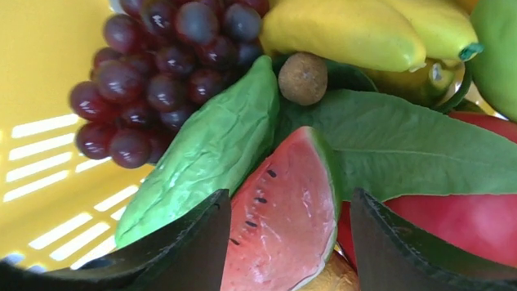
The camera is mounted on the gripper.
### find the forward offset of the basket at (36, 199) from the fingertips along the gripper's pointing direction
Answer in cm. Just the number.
4.1

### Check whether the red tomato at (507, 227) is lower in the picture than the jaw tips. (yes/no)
Yes

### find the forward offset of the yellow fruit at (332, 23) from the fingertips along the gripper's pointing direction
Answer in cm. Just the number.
6.1

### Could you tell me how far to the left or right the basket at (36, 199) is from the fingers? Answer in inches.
left by 6.5

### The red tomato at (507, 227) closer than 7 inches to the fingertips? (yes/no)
Yes

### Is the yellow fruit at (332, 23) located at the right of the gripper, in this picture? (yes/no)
Yes

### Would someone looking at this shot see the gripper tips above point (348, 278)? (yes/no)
Yes

